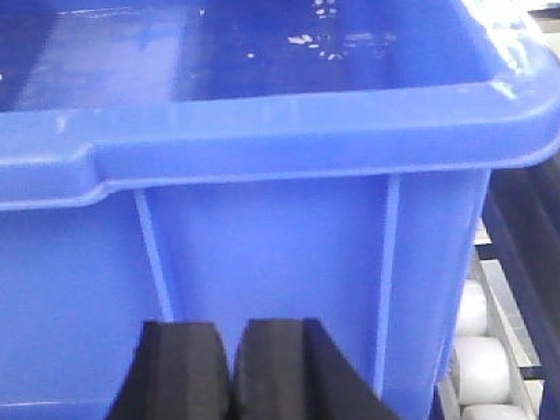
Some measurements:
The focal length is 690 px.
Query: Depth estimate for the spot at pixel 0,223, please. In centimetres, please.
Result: 18.7
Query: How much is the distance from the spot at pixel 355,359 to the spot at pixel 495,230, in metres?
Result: 0.221
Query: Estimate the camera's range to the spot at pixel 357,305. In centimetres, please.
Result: 22.1
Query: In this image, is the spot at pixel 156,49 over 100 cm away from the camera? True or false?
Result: false
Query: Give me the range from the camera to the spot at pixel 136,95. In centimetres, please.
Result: 49.5
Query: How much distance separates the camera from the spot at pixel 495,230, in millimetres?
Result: 431
